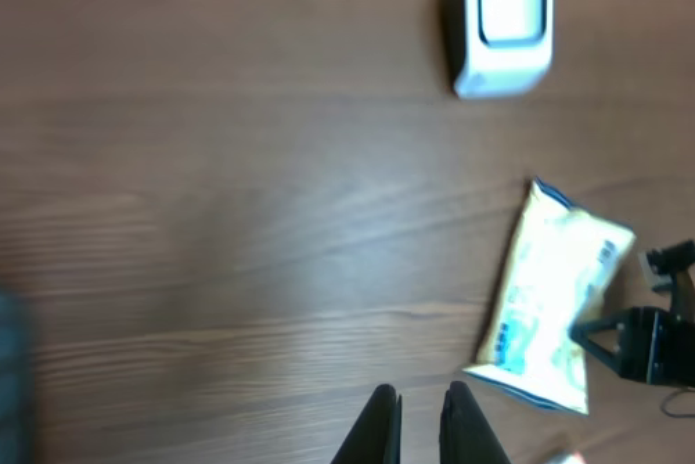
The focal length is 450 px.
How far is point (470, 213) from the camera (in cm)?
47.1
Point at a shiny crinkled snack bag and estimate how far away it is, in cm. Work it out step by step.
Position in the image: (569, 248)
Edges: (523, 398), (590, 213)
Apparent span = √((590 − 523)² + (398 − 213)²) = 197 px
Physical span ≈ 21.2 cm
Depth = focal length × physical span ÷ apparent span = 450 × 21.2 ÷ 197 = 48.4 cm
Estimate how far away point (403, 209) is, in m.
0.45
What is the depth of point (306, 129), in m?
0.43
